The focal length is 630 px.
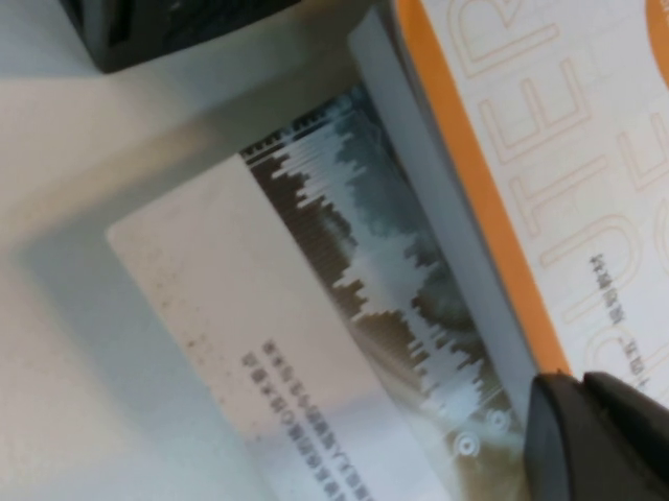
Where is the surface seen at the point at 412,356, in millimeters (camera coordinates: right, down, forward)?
(18, 21, 138)

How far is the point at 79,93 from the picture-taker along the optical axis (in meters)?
0.131

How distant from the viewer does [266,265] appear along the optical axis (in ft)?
0.422

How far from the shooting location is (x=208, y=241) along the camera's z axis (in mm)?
126

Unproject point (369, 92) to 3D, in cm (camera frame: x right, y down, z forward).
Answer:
(0.8, -3.7, 13.8)

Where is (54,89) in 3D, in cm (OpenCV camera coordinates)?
(-5.6, -3.5, 13.0)

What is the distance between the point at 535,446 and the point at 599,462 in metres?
0.028

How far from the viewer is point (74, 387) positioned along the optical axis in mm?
126

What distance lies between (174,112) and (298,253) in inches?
1.63

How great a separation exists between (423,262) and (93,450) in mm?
78

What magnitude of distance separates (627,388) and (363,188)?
2.51 inches

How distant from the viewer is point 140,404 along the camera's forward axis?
129 mm

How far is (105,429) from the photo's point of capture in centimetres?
12.7

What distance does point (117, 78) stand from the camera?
13.4 cm

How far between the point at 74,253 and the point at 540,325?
0.095 metres

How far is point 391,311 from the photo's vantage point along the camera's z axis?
136mm

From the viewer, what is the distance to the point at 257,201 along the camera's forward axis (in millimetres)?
129

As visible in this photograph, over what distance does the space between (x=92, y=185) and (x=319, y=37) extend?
6.2 cm
